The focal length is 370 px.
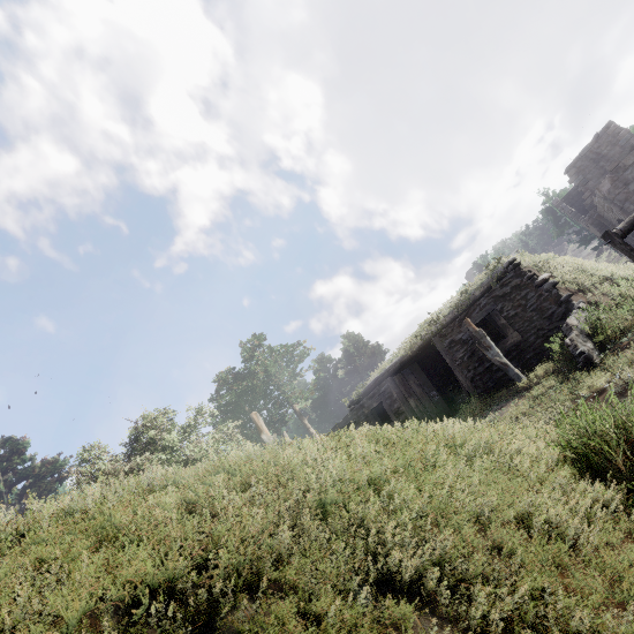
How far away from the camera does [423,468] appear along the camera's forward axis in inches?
121

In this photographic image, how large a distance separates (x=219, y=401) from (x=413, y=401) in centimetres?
2184

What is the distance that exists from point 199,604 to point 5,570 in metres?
1.07

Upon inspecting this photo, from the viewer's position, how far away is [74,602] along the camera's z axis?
1.55 m

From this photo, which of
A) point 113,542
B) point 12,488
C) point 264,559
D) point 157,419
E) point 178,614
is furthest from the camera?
point 12,488

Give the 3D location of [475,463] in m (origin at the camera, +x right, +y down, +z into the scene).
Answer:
(1.48, 1.38, 3.28)

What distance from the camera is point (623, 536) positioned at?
2.40 metres

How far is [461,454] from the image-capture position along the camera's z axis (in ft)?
11.3

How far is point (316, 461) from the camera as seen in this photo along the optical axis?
9.95ft

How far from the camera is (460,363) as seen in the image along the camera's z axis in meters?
11.6

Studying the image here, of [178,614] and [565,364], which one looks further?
[565,364]

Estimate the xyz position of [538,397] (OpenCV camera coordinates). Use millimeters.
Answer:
(4487, 1639, 7109)

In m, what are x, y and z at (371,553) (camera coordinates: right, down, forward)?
(0.33, 1.41, 2.11)

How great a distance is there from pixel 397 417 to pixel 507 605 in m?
12.2

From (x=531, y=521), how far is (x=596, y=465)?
1507 millimetres

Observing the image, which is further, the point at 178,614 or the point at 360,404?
the point at 360,404

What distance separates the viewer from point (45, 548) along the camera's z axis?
2112 millimetres

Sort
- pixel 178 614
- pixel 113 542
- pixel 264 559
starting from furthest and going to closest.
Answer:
pixel 113 542 > pixel 264 559 > pixel 178 614

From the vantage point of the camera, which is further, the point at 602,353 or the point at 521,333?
the point at 521,333

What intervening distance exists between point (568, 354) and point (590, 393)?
3.02 metres

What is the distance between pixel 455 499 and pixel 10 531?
10.1 feet

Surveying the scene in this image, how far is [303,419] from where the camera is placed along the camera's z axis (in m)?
32.1

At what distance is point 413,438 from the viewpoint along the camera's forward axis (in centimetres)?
357
